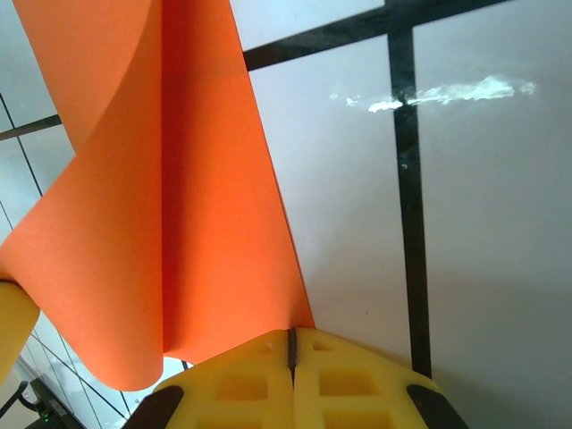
Between point x=258, y=283 and point x=37, y=110, the one closer to the camera is point x=258, y=283.
Judging by eye, point x=239, y=131 is 79 mm from the camera.
A straight line from point x=37, y=110 to point x=172, y=96 would be 100 mm long.
Looking through the camera, point x=406, y=314 is about 69 mm away.
Point x=60, y=201 is at a depth of 80 mm.
Ranking point x=437, y=302 and point x=172, y=96 by depth, the farther comes out as point x=172, y=96.
